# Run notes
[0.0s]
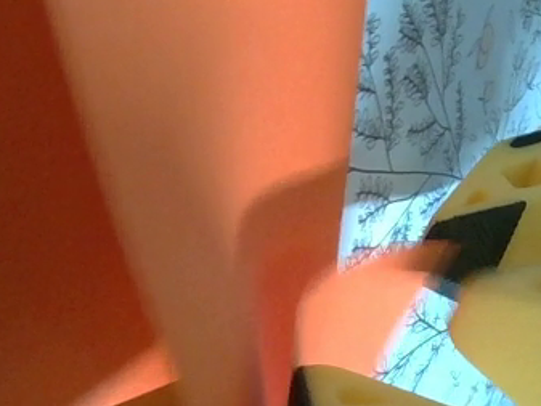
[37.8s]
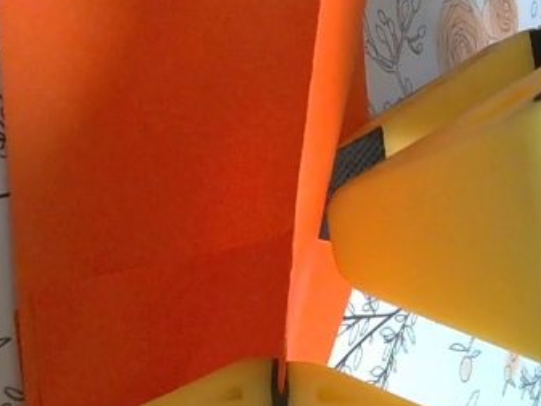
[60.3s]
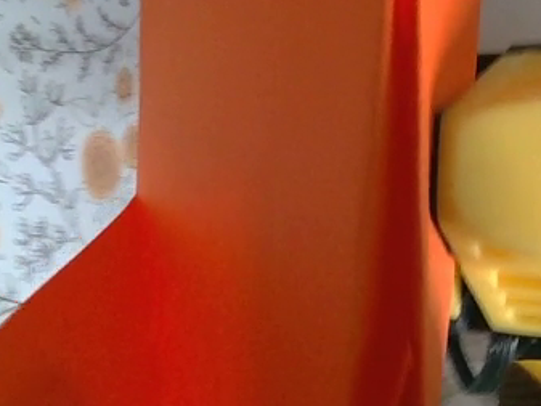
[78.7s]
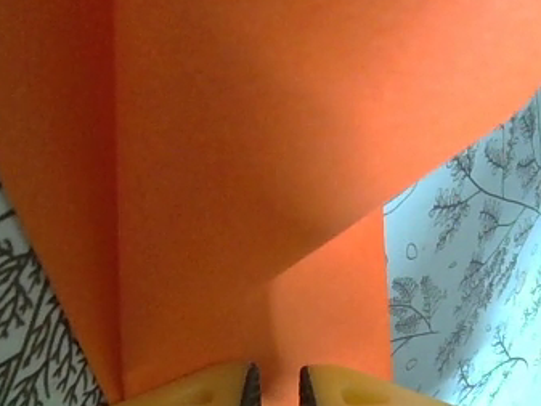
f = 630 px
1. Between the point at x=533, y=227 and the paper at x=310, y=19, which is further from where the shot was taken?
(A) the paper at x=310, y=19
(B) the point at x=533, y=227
B
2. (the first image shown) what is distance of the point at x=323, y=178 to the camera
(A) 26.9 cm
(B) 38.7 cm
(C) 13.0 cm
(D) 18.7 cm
C
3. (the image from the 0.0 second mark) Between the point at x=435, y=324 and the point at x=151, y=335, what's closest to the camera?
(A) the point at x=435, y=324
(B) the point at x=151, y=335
B
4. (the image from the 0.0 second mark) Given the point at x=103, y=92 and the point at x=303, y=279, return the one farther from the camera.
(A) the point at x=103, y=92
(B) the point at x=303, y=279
B
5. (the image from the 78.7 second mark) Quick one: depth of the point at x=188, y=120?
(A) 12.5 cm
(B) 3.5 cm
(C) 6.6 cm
C
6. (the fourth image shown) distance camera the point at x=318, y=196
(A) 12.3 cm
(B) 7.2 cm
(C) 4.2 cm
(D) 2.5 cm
B
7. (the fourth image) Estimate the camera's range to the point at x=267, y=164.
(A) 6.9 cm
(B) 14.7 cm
A
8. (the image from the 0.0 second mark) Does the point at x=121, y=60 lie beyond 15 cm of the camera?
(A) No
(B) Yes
A
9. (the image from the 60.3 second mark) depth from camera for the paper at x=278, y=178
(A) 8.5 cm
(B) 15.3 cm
A
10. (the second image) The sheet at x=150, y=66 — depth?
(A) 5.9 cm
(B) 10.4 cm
B
